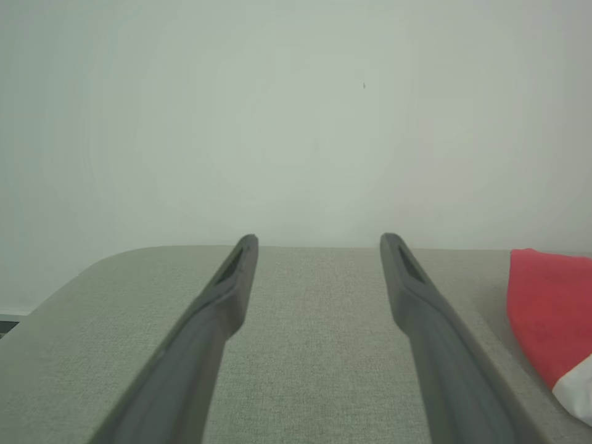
Point (341,336) — depth?
(A) 0.414 m (B) 0.287 m
Answer: (B)
What's the difference between how far point (430,185) is and how far point (501,255) is from the camera?
(A) 0.137 m (B) 0.090 m (C) 0.210 m (D) 0.321 m
Answer: (A)
Is the distance from the camera to point (188,26) greater than the distance to point (394,246)?
(A) No (B) Yes
Answer: (B)
Point (18,148) or point (579,394): which one is nearer the camera?
(A) point (579,394) (B) point (18,148)
Answer: (A)
